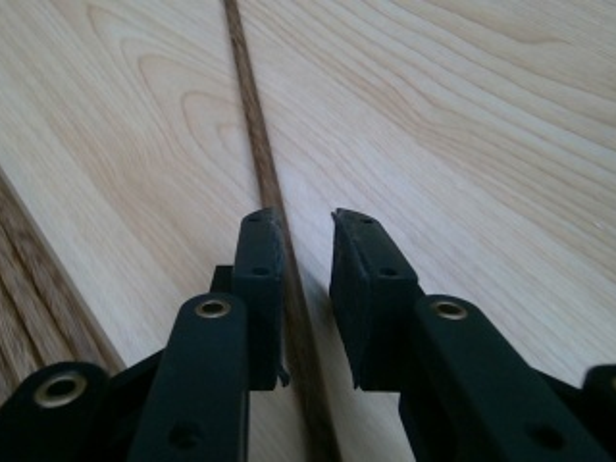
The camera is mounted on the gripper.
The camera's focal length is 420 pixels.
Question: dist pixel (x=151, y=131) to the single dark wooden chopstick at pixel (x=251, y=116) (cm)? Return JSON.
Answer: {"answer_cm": 3.6}

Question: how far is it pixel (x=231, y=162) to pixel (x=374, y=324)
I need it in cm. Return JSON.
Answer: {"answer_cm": 8.2}

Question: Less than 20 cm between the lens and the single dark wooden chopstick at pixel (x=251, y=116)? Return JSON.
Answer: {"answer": true}

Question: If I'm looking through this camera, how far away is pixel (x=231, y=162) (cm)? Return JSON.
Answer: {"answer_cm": 13.7}

